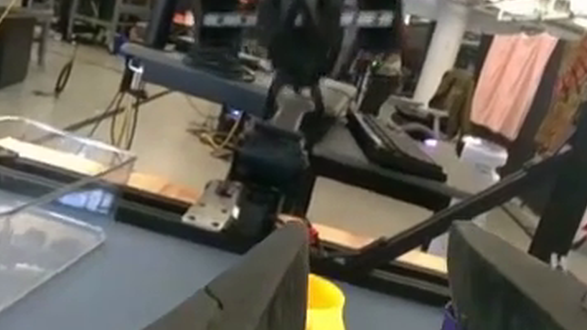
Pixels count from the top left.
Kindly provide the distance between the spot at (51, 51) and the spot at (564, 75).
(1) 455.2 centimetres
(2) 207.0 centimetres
1
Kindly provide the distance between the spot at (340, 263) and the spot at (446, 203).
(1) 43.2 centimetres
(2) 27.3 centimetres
1
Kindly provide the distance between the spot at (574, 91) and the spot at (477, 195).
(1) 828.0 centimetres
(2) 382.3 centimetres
2
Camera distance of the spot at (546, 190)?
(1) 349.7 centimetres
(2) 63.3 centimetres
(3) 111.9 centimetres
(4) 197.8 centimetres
2
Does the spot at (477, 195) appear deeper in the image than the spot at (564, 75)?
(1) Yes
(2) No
2
